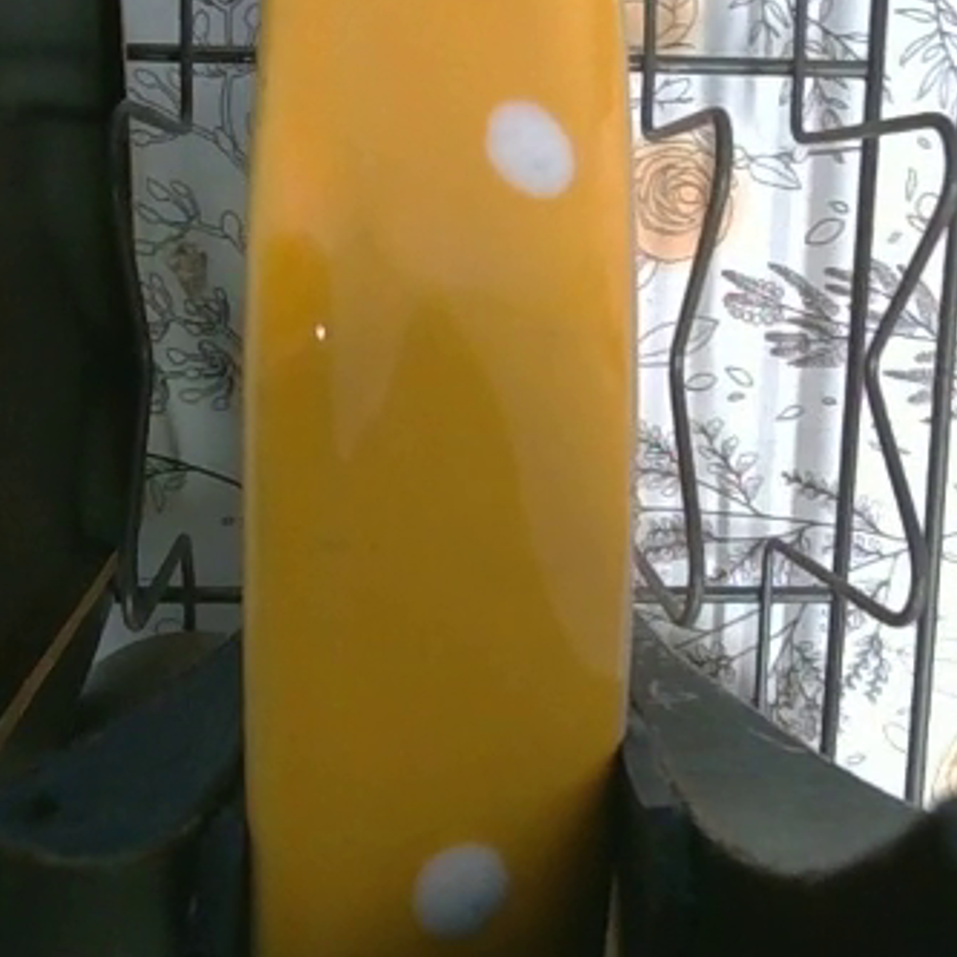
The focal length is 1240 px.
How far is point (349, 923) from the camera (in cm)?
8.0
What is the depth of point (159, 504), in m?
0.275
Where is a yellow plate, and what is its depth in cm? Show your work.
Location: (438, 211)
Endpoints: (247, 405), (632, 410)
Span in the image = √((632 − 247)² + (410 − 405)²) = 385 px
Physical span ≈ 2.5 cm
Distance from the camera = focal length × physical span / span in the image = 1240 × 2.5 / 385 = 8.1 cm
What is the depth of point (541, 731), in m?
0.081
